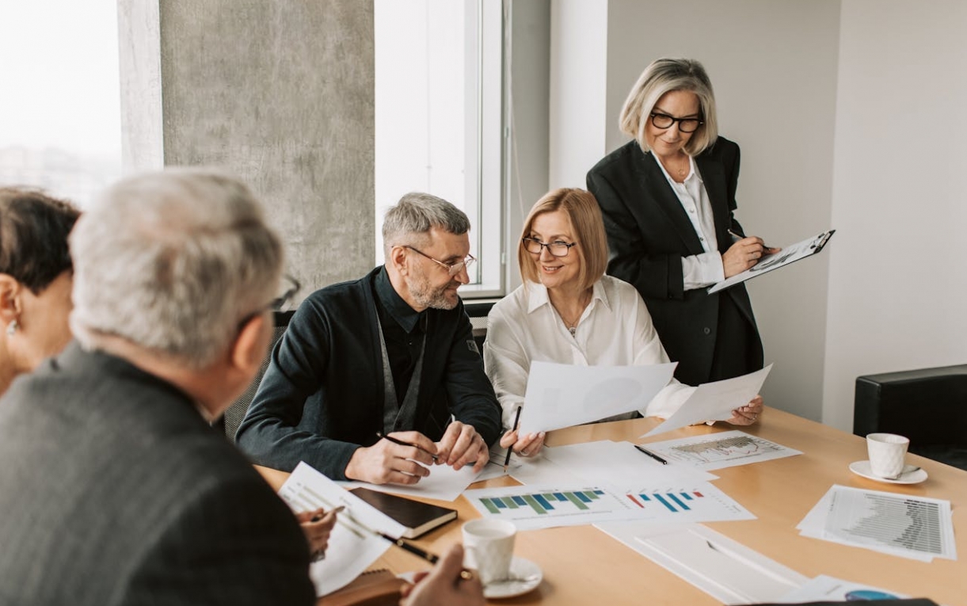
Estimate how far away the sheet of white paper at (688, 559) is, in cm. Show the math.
Endpoints: (596, 525), (807, 580)
True span ≈ 34.1 cm
Span in the image = √((807 − 596)² + (580 − 525)²) = 218 px
Focal length ≈ 760 px
Depth = focal length × true span / span in the image = 760 × 34.1 / 218 = 118.9 cm
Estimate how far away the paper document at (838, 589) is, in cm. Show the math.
Endpoints: (785, 599), (905, 595)
True span ≈ 17.3 cm
Span in the image = √((905 − 785)² + (599 − 595)²) = 120 px
Depth = focal length × true span / span in the image = 760 × 17.3 / 120 = 109.6 cm
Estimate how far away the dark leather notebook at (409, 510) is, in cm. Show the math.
Endpoints: (348, 491), (456, 517)
True span ≈ 19.4 cm
Span in the image = √((456 − 348)² + (517 − 491)²) = 111 px
Depth = focal length × true span / span in the image = 760 × 19.4 / 111 = 132.8 cm
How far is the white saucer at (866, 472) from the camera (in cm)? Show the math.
Endpoints: (848, 469), (928, 476)
True span ≈ 16.7 cm
Span in the image = √((928 − 848)² + (476 − 469)²) = 80 px
Depth = focal length × true span / span in the image = 760 × 16.7 / 80 = 158.7 cm
